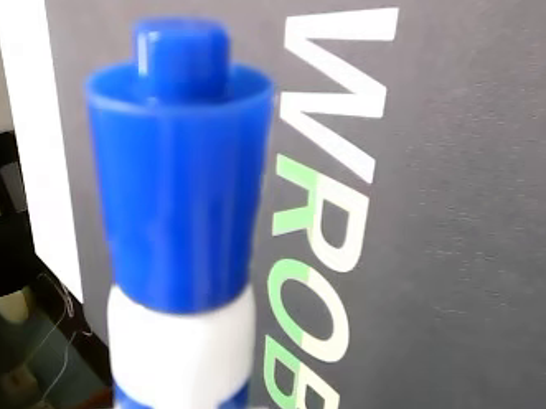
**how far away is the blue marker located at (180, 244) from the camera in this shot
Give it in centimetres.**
7

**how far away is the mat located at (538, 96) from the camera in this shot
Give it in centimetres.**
13

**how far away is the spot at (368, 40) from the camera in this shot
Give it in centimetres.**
16

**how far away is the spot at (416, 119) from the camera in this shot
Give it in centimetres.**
16

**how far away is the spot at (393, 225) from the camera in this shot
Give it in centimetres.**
17

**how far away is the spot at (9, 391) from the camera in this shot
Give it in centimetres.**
228

